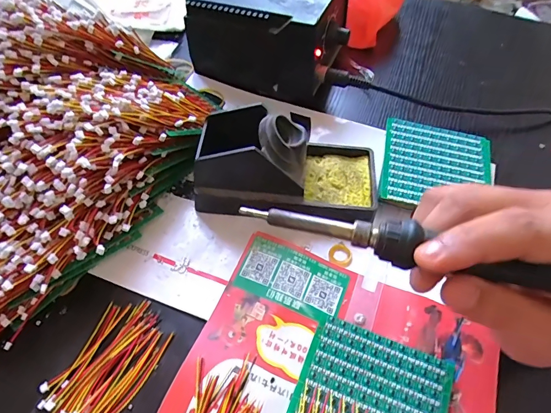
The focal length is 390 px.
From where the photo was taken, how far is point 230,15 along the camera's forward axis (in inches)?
14.53

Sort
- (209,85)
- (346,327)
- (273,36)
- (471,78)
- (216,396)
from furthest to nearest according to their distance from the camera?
(471,78) > (209,85) > (273,36) > (346,327) > (216,396)

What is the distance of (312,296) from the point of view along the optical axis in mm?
293

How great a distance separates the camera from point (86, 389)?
25.1cm

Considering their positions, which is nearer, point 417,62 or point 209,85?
point 209,85

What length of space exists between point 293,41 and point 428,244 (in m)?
0.267

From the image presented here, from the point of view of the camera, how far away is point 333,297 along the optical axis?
0.965 ft

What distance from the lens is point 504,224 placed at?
163mm

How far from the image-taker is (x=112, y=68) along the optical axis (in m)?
0.356

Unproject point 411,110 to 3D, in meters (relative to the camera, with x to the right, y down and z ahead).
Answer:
(0.148, -0.104, 0.427)

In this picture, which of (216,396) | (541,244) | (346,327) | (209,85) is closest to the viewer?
(541,244)

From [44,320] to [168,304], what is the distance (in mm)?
86

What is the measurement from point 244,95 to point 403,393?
319 mm

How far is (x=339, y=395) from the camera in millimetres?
253

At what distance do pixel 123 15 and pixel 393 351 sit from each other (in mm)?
467

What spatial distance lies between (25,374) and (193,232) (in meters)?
0.148

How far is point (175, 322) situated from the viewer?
0.924 feet

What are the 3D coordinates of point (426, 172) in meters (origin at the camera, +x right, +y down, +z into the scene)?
(0.135, -0.031, 0.349)

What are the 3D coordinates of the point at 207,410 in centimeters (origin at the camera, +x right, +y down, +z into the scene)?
(-4.2, 12.7, 24.4)

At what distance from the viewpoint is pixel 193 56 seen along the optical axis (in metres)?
0.419

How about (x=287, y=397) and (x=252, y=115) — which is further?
(x=252, y=115)

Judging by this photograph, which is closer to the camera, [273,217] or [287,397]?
[273,217]

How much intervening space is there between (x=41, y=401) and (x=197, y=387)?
0.319 ft
